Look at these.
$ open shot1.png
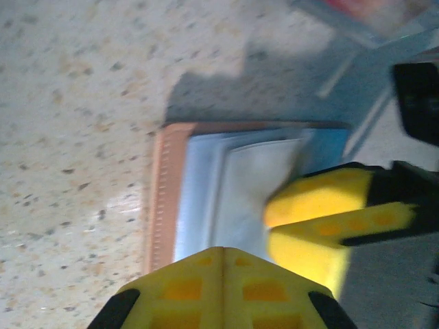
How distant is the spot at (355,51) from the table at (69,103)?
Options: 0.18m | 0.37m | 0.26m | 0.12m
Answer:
0.18m
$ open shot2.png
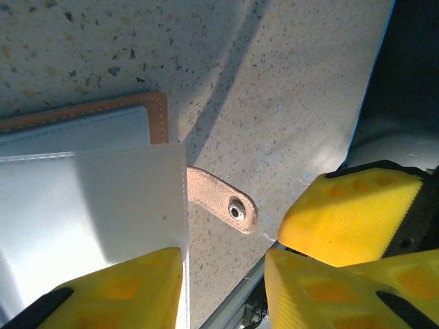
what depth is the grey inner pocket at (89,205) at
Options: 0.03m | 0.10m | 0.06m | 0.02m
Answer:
0.10m
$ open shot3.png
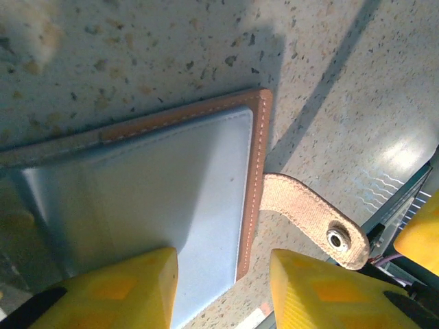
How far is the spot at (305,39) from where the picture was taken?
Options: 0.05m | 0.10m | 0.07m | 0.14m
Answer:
0.10m
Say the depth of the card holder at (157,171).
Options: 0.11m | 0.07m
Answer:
0.07m
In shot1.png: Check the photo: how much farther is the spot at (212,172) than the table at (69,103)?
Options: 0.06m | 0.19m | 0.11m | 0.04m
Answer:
0.04m
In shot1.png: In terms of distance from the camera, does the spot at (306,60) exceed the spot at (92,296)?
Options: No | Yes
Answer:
Yes
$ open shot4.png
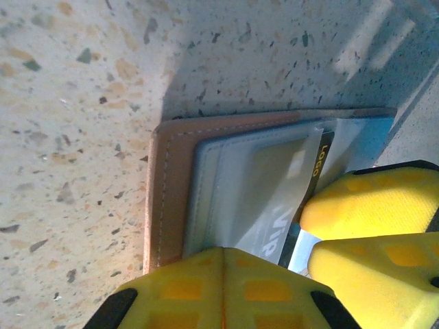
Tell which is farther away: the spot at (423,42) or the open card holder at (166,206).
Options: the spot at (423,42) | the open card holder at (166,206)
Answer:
the spot at (423,42)
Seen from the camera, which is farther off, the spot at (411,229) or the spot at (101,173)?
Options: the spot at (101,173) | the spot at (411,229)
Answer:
the spot at (411,229)
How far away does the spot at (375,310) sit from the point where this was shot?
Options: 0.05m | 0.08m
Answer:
0.08m
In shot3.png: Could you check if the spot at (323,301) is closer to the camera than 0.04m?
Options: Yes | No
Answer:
No
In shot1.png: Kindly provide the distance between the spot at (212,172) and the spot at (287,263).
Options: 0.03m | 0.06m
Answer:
0.06m
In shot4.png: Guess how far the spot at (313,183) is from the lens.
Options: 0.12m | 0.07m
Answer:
0.12m
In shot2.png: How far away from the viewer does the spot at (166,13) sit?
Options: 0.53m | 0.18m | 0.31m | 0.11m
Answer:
0.11m
